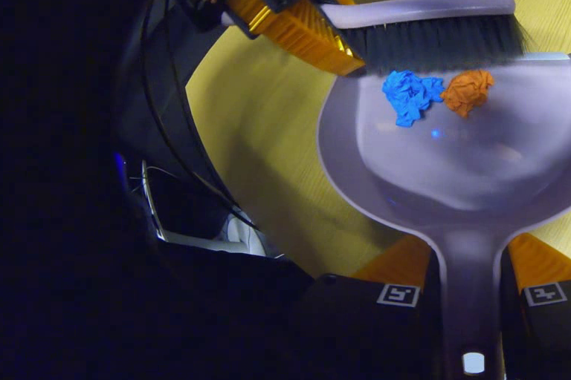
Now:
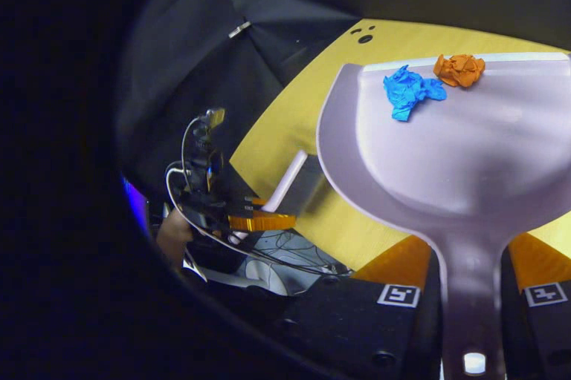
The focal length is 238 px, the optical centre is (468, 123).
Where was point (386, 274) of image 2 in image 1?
on the gripper
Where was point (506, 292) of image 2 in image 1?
on the gripper
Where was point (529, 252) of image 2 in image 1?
on the gripper
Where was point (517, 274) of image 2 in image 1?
on the gripper
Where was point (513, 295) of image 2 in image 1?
on the gripper
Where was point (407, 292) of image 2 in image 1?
on the gripper
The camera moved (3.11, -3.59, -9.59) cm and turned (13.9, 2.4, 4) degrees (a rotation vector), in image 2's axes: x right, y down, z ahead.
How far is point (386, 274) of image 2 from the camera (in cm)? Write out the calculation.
Same point in image 1: it moves with the camera, so can't triangulate
Depth by eye ≈ 7.7 cm
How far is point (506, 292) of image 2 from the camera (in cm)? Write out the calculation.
Same point in image 1: it moves with the camera, so can't triangulate
Depth by eye ≈ 6.8 cm
